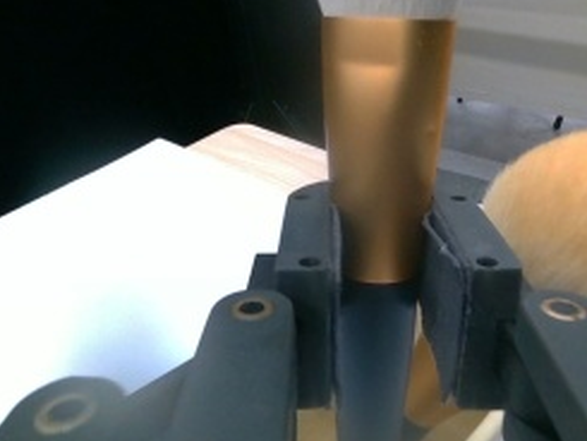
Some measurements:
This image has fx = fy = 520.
[INFO] closest to lens, the point at (x=569, y=70) or the point at (x=10, y=341): the point at (x=10, y=341)
[INFO] estimated 3D distance, the point at (x=10, y=341) to the point at (x=384, y=149): 344mm
[INFO] nearer the camera, the point at (x=518, y=238) or the point at (x=425, y=236): the point at (x=425, y=236)
[INFO] further back: the point at (x=63, y=75) or the point at (x=384, y=149): the point at (x=63, y=75)
[INFO] the point at (x=573, y=113) depth value: 1287mm
